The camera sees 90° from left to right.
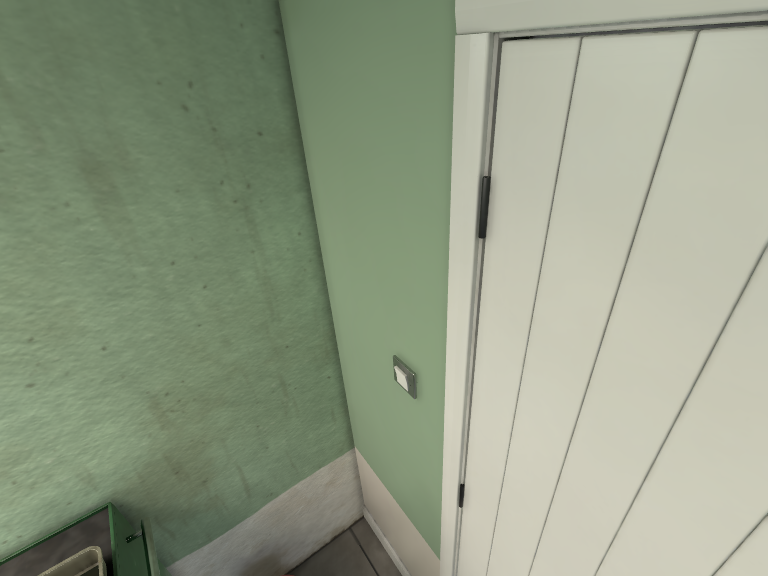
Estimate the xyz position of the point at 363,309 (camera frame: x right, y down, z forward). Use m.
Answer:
(-0.055, 0.058, 1.038)

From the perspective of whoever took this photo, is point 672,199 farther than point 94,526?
No

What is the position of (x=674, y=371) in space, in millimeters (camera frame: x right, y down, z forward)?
(311, 89, 412)

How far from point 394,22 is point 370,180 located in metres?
0.275

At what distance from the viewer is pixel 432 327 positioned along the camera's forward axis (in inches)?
30.72

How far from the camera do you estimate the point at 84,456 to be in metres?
0.983

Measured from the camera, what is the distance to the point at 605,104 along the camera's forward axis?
0.374 meters

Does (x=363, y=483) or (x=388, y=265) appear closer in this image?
(x=388, y=265)

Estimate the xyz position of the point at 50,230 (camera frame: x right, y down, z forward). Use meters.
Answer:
(-0.656, -0.113, 0.758)

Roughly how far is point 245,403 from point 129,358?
1.235 feet

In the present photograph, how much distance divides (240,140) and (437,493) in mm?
1047

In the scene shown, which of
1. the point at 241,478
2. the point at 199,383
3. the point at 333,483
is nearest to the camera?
the point at 199,383

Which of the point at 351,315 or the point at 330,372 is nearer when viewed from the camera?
the point at 351,315

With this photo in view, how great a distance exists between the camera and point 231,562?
1488 millimetres

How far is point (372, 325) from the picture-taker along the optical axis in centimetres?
102.6

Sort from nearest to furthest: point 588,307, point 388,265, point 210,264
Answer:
point 588,307
point 388,265
point 210,264

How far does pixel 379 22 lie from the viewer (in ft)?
1.936

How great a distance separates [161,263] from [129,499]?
732mm

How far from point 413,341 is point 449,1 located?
0.616 meters

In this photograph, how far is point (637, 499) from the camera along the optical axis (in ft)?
1.684

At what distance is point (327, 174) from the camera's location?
925 mm

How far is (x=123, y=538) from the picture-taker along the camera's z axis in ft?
3.441

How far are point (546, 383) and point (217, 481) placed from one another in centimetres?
117.2
